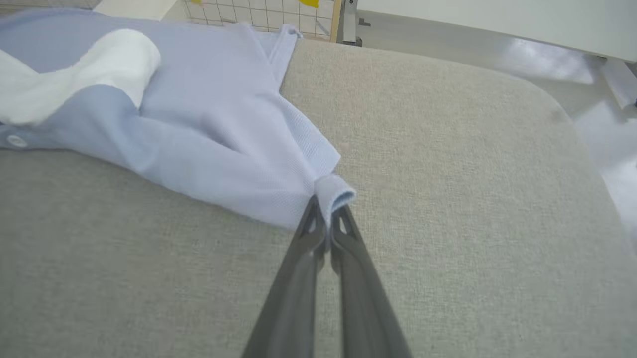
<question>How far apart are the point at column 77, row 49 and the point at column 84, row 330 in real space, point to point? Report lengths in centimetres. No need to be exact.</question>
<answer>27 cm</answer>
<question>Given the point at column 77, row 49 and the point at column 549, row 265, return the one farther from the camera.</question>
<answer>the point at column 77, row 49</answer>
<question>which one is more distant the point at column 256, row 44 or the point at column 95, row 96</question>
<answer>the point at column 256, row 44</answer>
